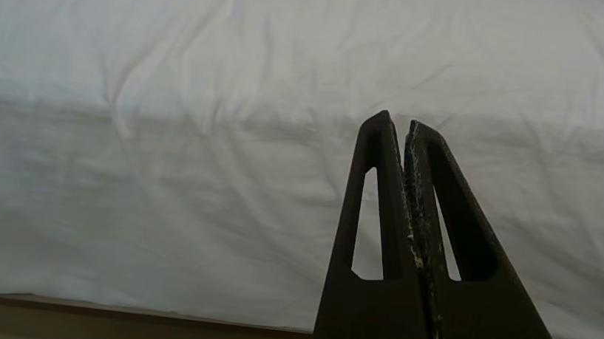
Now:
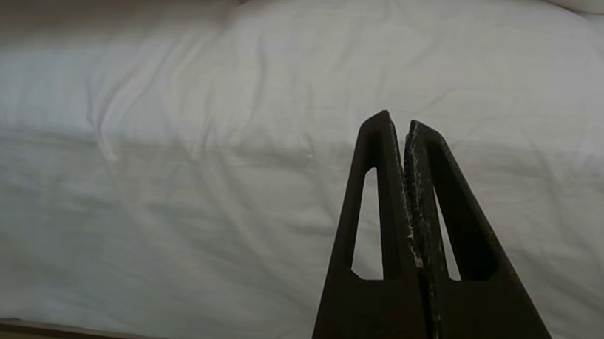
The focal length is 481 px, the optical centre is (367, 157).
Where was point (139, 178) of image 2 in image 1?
[151, 152]
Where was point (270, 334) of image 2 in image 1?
[274, 307]
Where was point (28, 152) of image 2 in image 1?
[46, 128]
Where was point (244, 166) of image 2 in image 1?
[251, 139]
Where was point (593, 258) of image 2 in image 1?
[581, 226]
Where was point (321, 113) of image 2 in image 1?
[324, 88]
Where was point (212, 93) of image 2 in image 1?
[221, 71]
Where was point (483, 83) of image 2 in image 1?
[476, 60]
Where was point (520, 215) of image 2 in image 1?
[512, 185]
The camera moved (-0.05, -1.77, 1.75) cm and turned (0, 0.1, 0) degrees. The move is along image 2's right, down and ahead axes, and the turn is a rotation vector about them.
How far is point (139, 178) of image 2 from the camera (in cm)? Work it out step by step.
Match in image 1: (151, 152)
Lens distortion: small
Without the rotation = (151, 152) rotated by (0, -0.1, 0) degrees = (150, 152)
Disparity in y = 152 − 178 = -26 px
Pixels from centre = 152 − 157 = -5 px
Depth = (focal length × move down − pixels from centre × move ahead) ÷ disparity = (481 × (-1.77) − (-5) × 1.75) ÷ (-26) = (-851.37 − (-8.75)) ÷ (-26) = -842.62 ÷ (-26) = 32.4 cm
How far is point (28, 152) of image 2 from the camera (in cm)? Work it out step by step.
Match in image 1: (46, 128)
Lens distortion: small
Without the rotation = (46, 128) rotated by (0, -0.1, 0) degrees = (45, 128)
Disparity in y = 128 − 152 = -24 px
Pixels from centre = 128 − 157 = -29 px
Depth = (focal length × move down − pixels from centre × move ahead) ÷ disparity = (481 × (-1.77) − (-29) × 1.75) ÷ (-24) = (-851.37 − (-50.75)) ÷ (-24) = -800.62 ÷ (-24) = 33.4 cm
